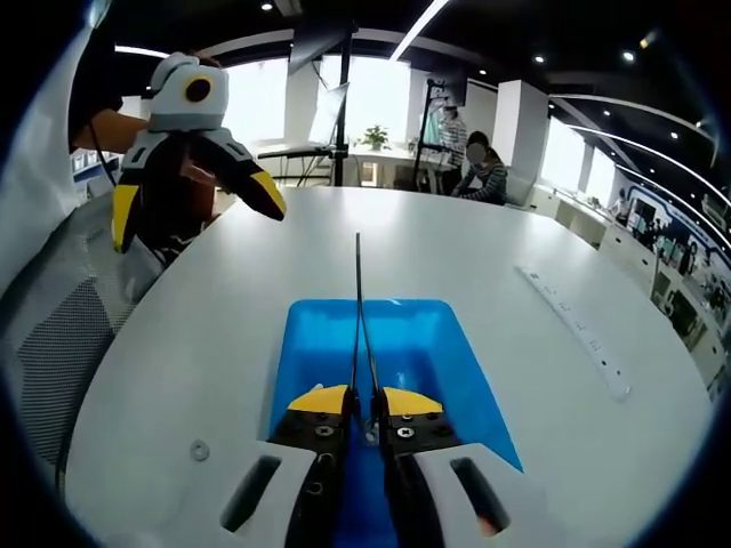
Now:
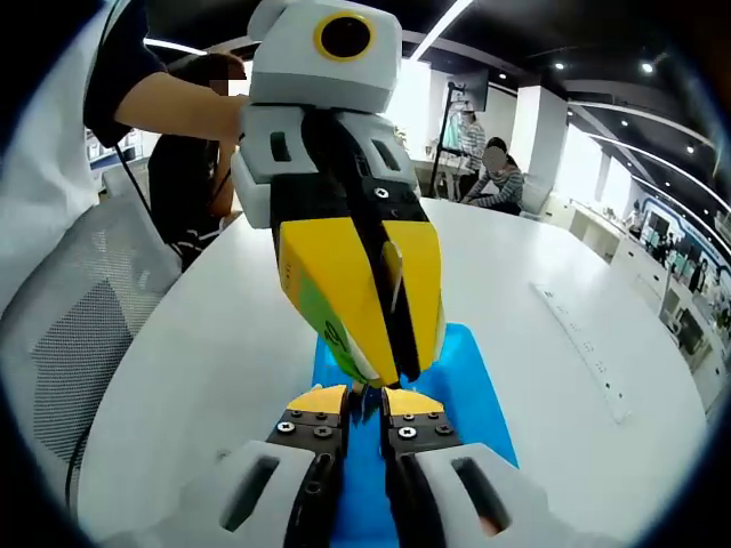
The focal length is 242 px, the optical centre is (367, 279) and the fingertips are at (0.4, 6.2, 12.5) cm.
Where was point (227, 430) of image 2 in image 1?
[207, 423]
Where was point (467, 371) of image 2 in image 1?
[453, 354]
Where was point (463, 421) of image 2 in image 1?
[452, 406]
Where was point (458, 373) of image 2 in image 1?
[443, 356]
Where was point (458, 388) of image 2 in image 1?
[444, 372]
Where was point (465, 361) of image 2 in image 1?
[449, 343]
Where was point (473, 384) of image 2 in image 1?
[460, 368]
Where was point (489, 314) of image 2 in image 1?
[476, 298]
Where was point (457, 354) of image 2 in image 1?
[439, 334]
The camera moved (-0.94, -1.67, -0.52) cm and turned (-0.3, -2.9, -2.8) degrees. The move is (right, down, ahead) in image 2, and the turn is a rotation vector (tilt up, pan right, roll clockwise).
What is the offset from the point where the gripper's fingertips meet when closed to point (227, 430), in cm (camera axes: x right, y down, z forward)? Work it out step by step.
Same point in image 1: (207, 423)
Lens distortion: too large to triangulate
Estimated depth ≈ 13.6 cm
Right of the camera ≈ -10.7 cm
Down from the camera ≈ 11.7 cm
Offset = (right, down, depth) - fingertips = (-10.7, 11.7, 13.6) - (0.4, 6.2, 12.5) = (-11.1, 5.5, 1.1) cm
If I closed now, would that point be between the fingertips? no
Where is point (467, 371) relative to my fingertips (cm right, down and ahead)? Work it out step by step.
Same point in image 1: (453, 354)
Lens distortion: too large to triangulate
Estimated depth ≈ 16.9 cm
Right of the camera ≈ 7.9 cm
Down from the camera ≈ 7.3 cm
Offset = (right, down, depth) - fingertips = (7.9, 7.3, 16.9) - (0.4, 6.2, 12.5) = (7.5, 1.1, 4.4) cm
If I closed now, would that point be between the fingertips? no
